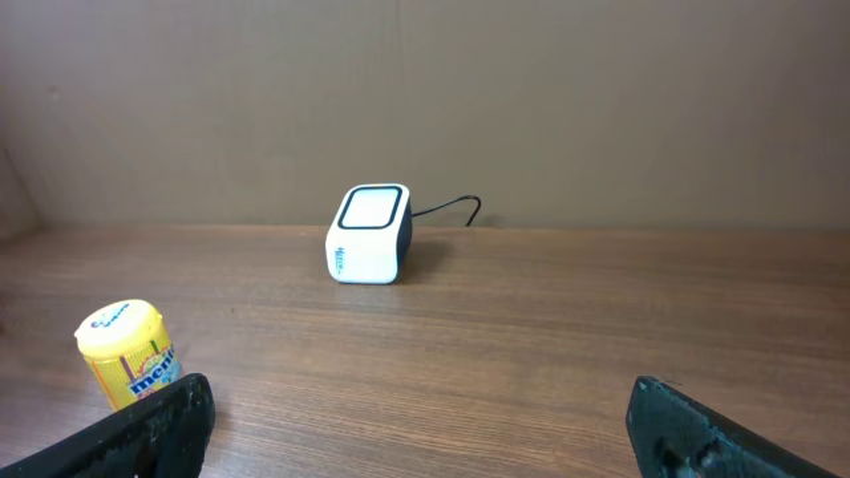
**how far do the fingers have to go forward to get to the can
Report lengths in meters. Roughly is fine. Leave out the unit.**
0.18

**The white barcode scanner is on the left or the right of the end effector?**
left

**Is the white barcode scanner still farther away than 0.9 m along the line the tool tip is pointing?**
No

